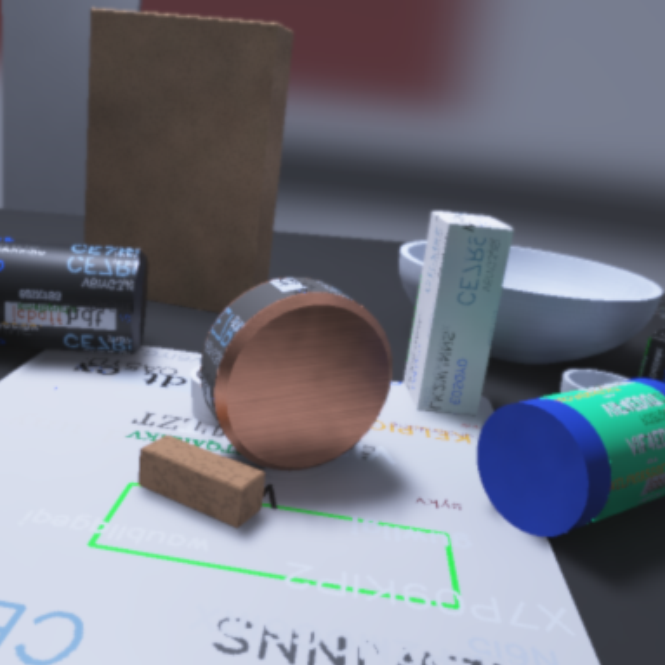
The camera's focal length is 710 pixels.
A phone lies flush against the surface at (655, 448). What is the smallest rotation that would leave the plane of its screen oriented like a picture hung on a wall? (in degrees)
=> 27°
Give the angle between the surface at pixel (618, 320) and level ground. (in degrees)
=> 78°
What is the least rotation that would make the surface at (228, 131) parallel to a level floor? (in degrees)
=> 90°
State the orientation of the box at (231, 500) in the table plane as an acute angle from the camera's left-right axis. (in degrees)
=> 26°
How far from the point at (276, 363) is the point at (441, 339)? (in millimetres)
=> 134 mm
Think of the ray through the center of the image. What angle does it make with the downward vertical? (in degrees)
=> 73°
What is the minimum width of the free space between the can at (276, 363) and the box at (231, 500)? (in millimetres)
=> 12 mm
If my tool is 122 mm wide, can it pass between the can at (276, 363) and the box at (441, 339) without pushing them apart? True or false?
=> False
